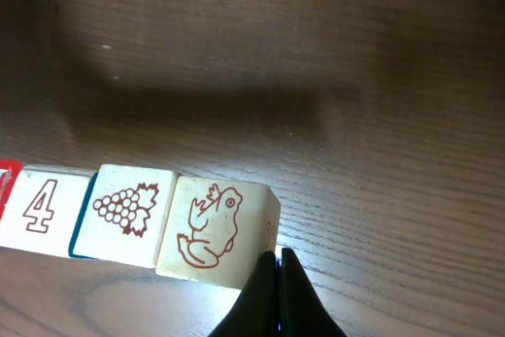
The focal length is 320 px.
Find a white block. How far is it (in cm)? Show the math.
Pixel: (224, 214)
Opposite edges: (168, 221), (274, 240)
Span in the image = sqrt((274 - 168)^2 + (240 - 221)^2) = 108 px
Real span ≈ 3.4 cm
Distance = focal length * real span / span in the image = 320 * 3.4 / 108 = 10.1 cm
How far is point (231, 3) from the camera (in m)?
0.163
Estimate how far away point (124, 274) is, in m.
0.203
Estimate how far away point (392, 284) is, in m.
0.172
